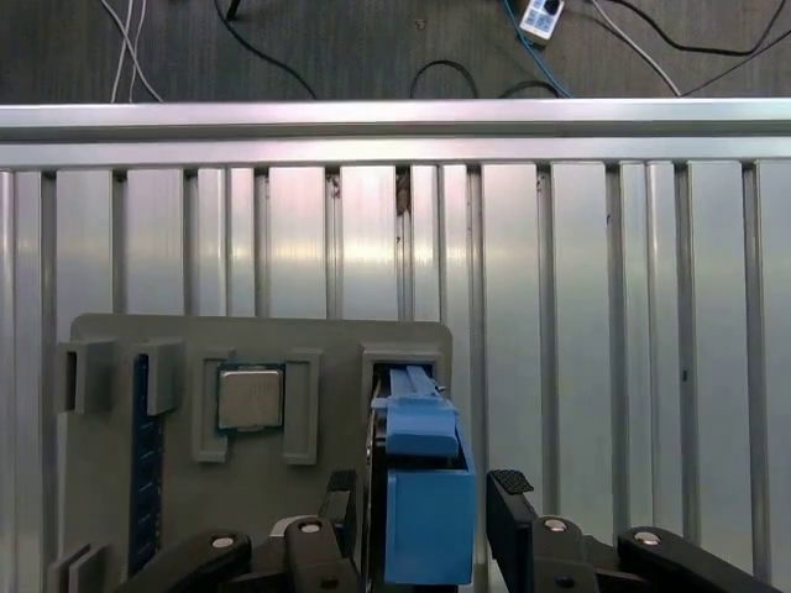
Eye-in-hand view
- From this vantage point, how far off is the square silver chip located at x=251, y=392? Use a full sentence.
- Relative to the camera, the square silver chip located at x=251, y=392 sits at a depth of 10.0 inches.
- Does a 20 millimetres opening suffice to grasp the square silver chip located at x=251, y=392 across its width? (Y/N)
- N
